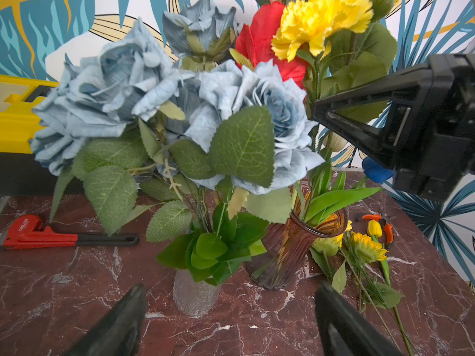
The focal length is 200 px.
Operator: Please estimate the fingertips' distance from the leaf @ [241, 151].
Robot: approximately 6.2 cm
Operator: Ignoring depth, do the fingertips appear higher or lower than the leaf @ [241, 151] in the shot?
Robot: lower
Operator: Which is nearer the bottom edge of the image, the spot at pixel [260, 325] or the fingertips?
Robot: the spot at pixel [260, 325]
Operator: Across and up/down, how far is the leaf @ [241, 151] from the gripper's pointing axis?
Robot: 0.5 cm right; 5.5 cm up
